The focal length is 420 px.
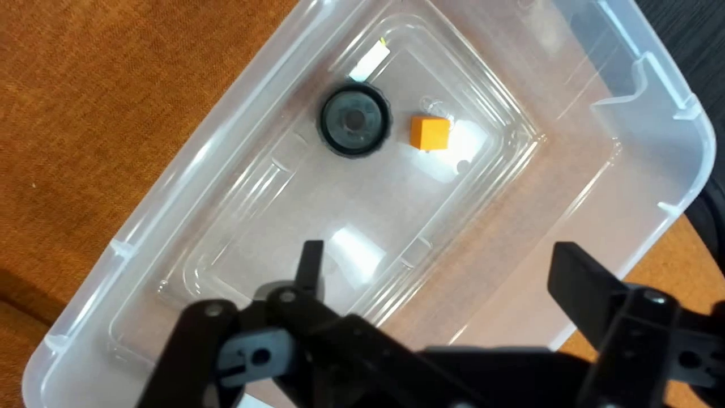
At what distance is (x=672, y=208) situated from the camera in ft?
0.903

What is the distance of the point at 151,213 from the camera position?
0.239 metres

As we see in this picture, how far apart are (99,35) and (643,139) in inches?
15.29

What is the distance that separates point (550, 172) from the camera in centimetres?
36.1

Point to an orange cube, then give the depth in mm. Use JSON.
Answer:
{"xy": [430, 134], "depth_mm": 341}

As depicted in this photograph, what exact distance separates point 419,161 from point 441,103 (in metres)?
0.052

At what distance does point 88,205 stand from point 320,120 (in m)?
0.198

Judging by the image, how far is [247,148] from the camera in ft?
1.115

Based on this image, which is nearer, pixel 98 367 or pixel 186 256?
pixel 98 367

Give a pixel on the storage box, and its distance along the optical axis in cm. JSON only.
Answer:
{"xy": [317, 210], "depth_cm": 36.8}

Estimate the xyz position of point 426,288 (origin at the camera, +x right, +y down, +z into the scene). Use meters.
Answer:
(0.061, 0.079, 0.398)

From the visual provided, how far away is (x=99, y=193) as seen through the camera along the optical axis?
0.331 m

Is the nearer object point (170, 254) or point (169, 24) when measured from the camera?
point (169, 24)

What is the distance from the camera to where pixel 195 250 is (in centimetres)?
36.3

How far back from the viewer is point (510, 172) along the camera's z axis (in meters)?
0.385

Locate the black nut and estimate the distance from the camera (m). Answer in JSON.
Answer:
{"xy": [365, 136], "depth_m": 0.342}

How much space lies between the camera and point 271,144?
344 mm

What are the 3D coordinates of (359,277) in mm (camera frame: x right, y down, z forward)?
(-3, 68, 396)

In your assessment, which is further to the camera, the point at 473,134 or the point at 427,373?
the point at 473,134

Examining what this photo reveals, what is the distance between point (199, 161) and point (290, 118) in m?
0.120
